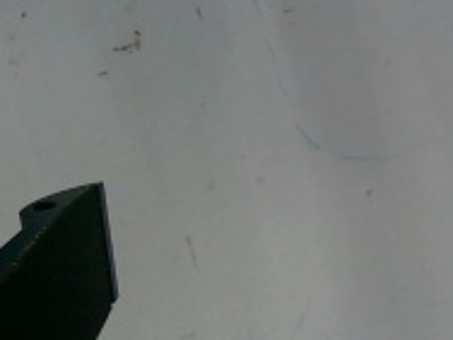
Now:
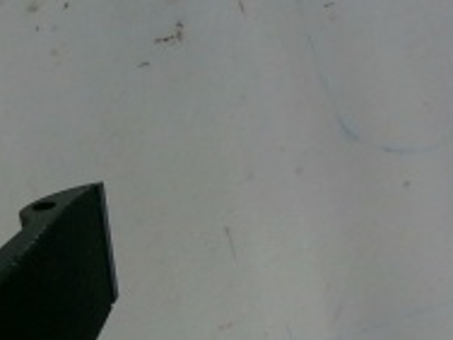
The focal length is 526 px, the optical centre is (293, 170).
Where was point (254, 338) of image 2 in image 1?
out of view
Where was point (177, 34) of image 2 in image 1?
[135, 43]
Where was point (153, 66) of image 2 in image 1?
[111, 75]
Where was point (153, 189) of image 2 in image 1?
[113, 199]
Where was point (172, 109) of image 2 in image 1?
[131, 119]
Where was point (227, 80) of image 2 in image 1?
[186, 89]
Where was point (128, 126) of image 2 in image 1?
[88, 136]
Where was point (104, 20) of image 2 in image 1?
[62, 29]
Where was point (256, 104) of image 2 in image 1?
[216, 113]
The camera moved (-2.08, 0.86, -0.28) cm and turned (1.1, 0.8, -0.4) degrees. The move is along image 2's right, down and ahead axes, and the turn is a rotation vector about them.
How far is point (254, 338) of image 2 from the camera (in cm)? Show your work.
Match in image 1: out of view, so can't triangulate
Estimated depth ≈ 24.2 cm
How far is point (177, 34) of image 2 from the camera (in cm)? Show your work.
Match in image 1: (135, 43)
Lens distortion: small
With the camera's turn undone = (135, 43) rotated by (-1.1, -0.8, 0.4) degrees = (129, 52)
Shift in x = 129 - 177 = -48 px
Pixels from centre = 129 - 293 = -164 px
Depth = (focal length × move right - pixels from centre × move ahead) / shift = (526 × (-2.08) - (-164) × (-0.28)) / (-48) = (-1094.08 - 45.92) / (-48) = -1140 / (-48) = 23.8 cm
